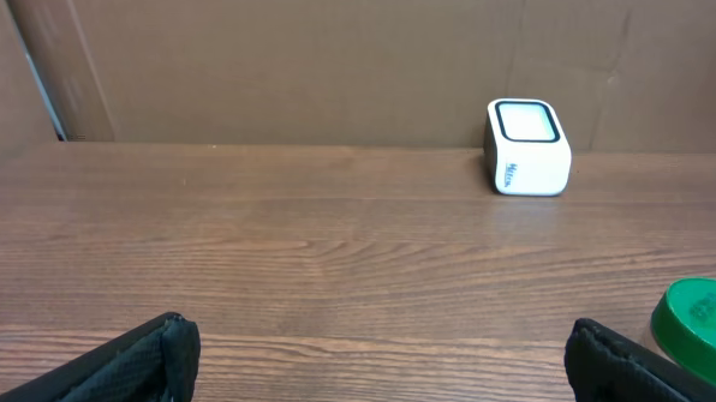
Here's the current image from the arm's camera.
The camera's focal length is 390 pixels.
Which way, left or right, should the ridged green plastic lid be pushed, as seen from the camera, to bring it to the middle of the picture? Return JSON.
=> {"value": "left"}
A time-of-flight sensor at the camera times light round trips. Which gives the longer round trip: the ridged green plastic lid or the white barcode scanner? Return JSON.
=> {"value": "the white barcode scanner"}
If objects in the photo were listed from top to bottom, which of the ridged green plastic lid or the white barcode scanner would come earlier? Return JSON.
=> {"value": "the white barcode scanner"}
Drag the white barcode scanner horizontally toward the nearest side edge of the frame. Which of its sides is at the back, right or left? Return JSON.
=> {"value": "left"}
